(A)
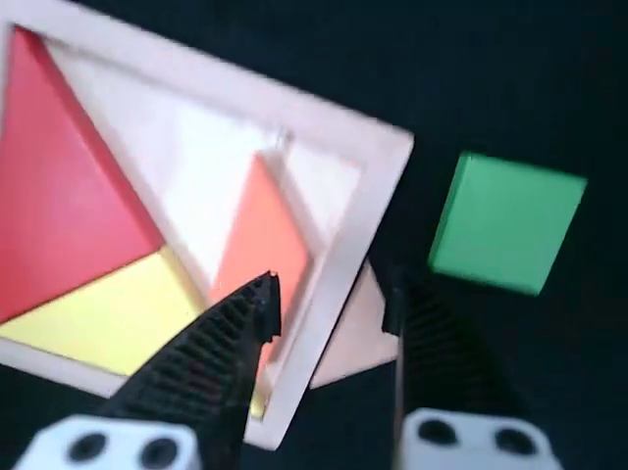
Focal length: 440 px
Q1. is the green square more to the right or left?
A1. Right

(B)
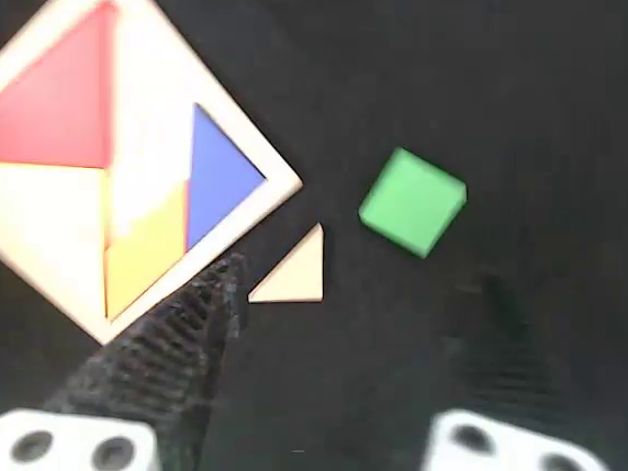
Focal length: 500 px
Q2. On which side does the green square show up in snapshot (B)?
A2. Right

